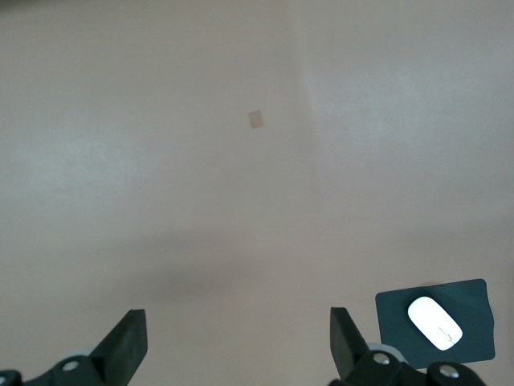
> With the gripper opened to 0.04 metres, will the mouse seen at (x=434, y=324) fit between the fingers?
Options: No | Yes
No
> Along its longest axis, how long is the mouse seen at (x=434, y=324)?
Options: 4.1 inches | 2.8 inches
4.1 inches
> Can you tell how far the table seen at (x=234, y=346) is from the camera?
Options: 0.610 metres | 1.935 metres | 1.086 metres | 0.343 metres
0.610 metres
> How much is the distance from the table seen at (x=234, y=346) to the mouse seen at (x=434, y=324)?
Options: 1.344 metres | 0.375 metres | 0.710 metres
0.375 metres
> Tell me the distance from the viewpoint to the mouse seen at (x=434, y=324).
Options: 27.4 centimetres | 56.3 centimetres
56.3 centimetres
